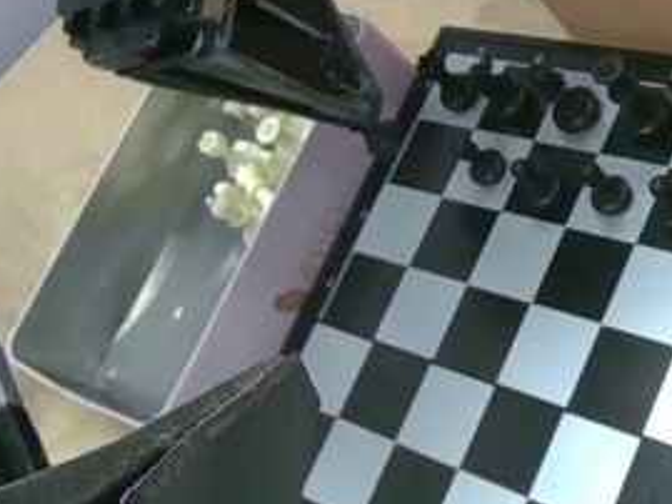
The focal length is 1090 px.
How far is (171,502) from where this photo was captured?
0.112 meters

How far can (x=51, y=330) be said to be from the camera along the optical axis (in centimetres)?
53.1

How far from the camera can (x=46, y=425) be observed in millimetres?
567

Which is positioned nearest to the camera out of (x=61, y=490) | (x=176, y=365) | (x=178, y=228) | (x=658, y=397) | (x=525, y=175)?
(x=61, y=490)

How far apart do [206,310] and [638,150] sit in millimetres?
221

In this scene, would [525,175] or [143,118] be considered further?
[143,118]

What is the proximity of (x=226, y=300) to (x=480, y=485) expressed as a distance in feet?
0.427

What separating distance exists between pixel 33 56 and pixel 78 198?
0.138 meters

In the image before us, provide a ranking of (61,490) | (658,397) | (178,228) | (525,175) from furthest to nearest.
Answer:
(178,228)
(525,175)
(658,397)
(61,490)

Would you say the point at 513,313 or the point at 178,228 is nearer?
the point at 513,313

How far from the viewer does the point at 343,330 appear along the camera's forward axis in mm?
448

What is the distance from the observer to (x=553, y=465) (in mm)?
360

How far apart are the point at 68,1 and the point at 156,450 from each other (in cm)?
29.9

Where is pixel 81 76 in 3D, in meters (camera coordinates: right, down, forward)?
(-0.138, -0.100, 0.681)

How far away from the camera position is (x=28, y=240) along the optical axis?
0.640m

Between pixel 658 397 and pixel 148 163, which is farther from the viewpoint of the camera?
pixel 148 163

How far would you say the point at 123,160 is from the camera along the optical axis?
0.537m

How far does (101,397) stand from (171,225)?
0.089m

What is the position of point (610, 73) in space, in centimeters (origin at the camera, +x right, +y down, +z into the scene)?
(9.6, -6.4, 37.6)

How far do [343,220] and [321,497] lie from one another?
11.8 centimetres

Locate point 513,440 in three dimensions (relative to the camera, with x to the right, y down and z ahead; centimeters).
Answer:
(6.1, 6.5, 37.5)

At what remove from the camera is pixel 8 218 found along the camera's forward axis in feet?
2.178

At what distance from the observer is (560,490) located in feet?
1.164
